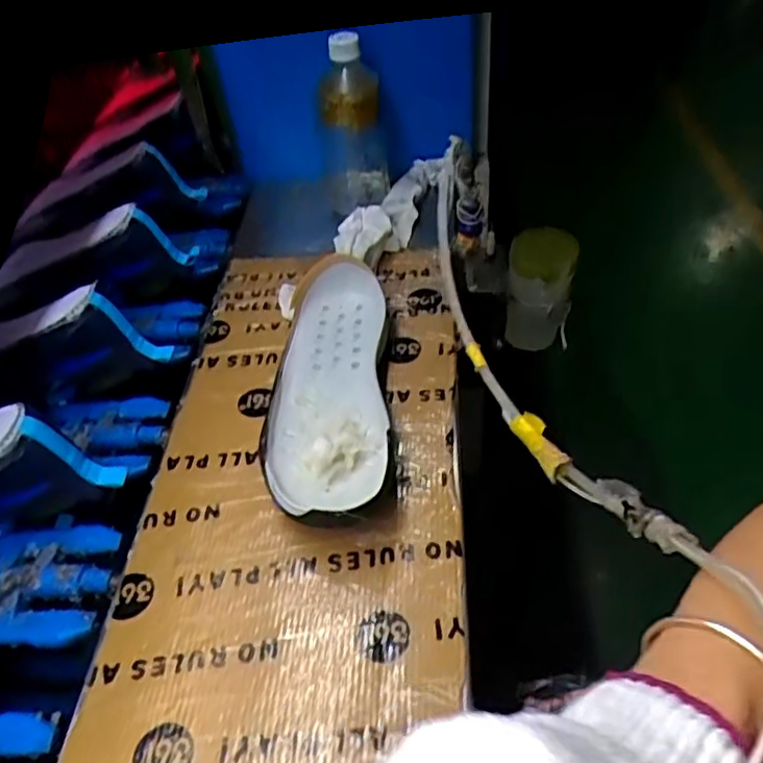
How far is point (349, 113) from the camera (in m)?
0.68
